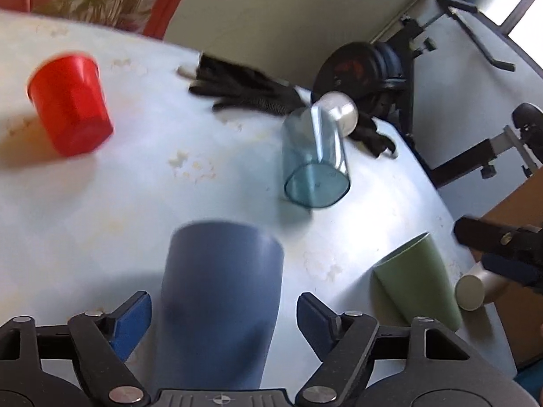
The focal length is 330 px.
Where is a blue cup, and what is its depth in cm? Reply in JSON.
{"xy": [222, 279], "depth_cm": 14.0}
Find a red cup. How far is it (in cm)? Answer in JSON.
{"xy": [64, 89], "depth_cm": 20.7}
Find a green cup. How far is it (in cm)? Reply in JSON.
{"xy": [412, 275], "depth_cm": 27.2}
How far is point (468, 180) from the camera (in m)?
0.877
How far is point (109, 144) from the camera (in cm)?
26.5
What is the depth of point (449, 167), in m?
0.852
